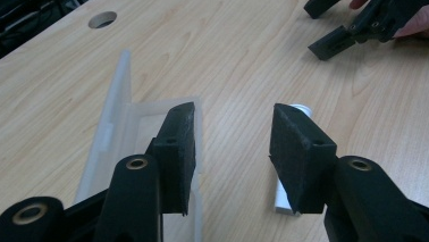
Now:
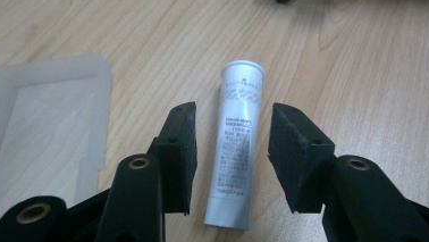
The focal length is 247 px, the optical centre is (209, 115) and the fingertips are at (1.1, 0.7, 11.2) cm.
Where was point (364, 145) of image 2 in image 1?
[386, 166]
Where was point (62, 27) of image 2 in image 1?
[164, 76]
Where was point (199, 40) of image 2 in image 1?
[261, 87]
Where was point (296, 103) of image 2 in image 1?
[334, 135]
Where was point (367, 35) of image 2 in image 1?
[390, 85]
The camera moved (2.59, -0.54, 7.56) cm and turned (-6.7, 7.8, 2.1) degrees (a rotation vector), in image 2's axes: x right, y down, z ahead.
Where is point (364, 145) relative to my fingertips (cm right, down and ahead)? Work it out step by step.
Match in image 1: (386, 166)
Lens distortion: small
Without the rotation = (386, 166) rotated by (6.7, -7.8, -2.1) degrees = (338, 128)
Shift in x = 338 − 364 = -26 px
Pixels from centre = 338 − 209 = 129 px
Depth = (focal length × move right − pixels from centre × move ahead) ÷ shift = (247 × 2.59 − 129 × 7.56) ÷ (-26) = (639.73 − 975.24) ÷ (-26) = -335.51 ÷ (-26) = 12.9 cm
Right of the camera = (x − centre x) × depth ÷ focal length = (364 − 209) × 12.9 ÷ 247 = 8.1 cm
Down from the camera = (y − centre y) × depth ÷ focal length = (145 − 115) × 12.9 ÷ 247 = 1.6 cm
From the fingertips = (right, down, depth) − fingertips = (8.1, 1.6, 12.9) − (1.1, 0.7, 11.2) = (7.0, 0.9, 1.7) cm
Between the fingers? no
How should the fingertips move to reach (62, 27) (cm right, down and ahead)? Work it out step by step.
Match in image 1: (164, 76)
Lens distortion: small
Without the rotation = (164, 76) rotated by (6.7, -7.8, -2.1) degrees = (124, 46)
Shift in x = 124 − 62 = 62 px
Pixels from centre = 124 − 209 = -85 px
Depth = (focal length × move right − pixels from centre × move ahead) ÷ shift = (247 × 2.59 − (-85) × 7.56) ÷ 62 = (639.73 − (-642.6)) ÷ 62 = 1282.33 ÷ 62 = 20.7 cm
Right of the camera ≈ -12.5 cm
Down from the camera ≈ -7.4 cm
From the fingertips = (right, down, depth) − fingertips = (-12.5, -7.4, 20.7) − (1.1, 0.7, 11.2) = (-13.6, -8.1, 9.5) cm
Between the fingers? no
